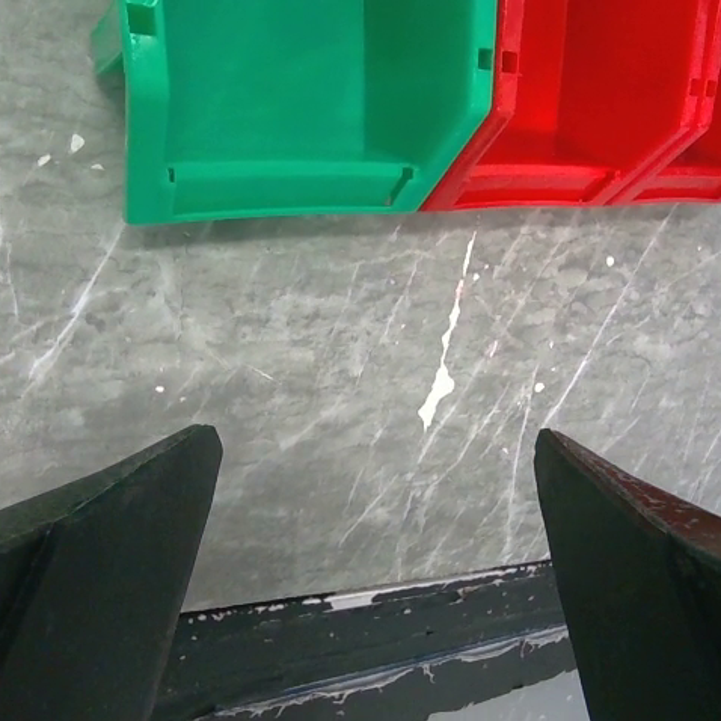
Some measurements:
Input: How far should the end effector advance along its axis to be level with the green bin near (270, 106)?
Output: About 15.9 centimetres along the axis.
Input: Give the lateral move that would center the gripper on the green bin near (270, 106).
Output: Probably 5.7 centimetres left.
